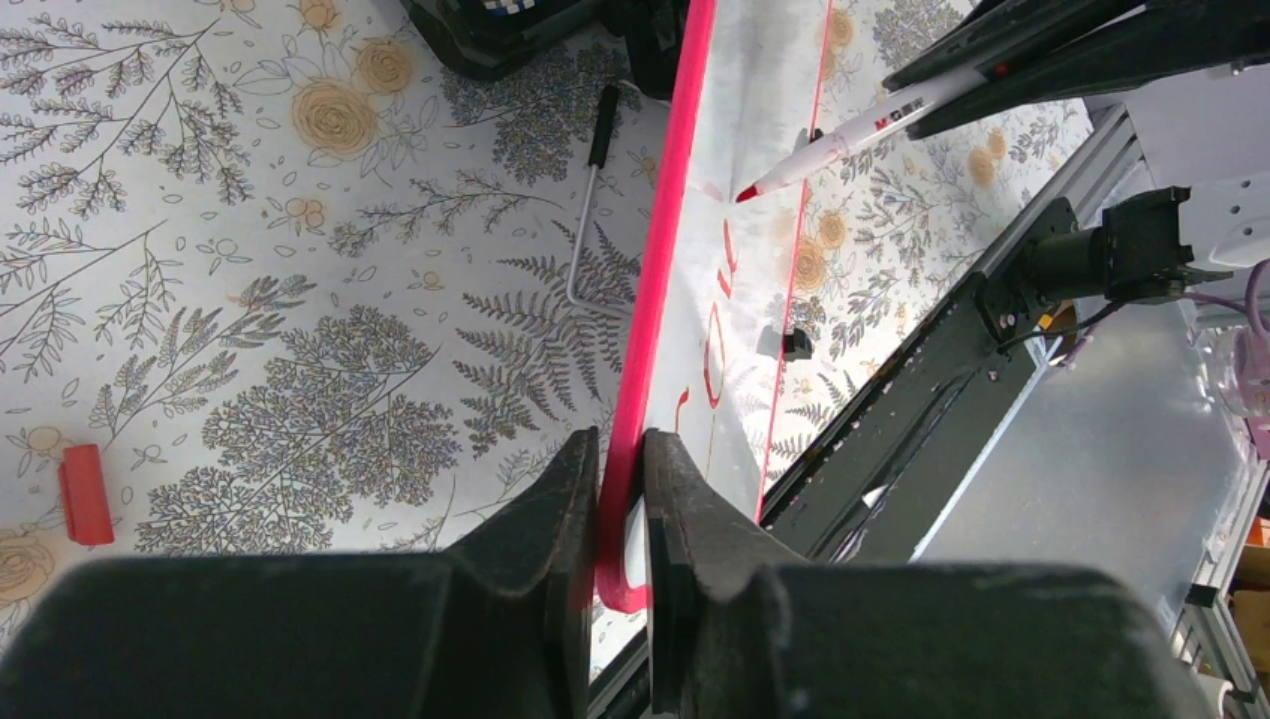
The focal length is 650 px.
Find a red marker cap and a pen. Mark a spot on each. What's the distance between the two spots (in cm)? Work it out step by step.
Red marker cap: at (81, 480), depth ≈ 26.3 cm
Pen: at (932, 93), depth ≈ 18.7 cm
Difference across the image ≈ 34.0 cm
Depth difference = 26.3 - 18.7 = 7.6 cm
Straight-line distance = sqrt(difference across the image^2 + depth difference^2) = sqrt(34.0^2 + 7.6^2) = 34.8 cm
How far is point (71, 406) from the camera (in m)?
0.268
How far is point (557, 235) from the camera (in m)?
0.385
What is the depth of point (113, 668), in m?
0.031
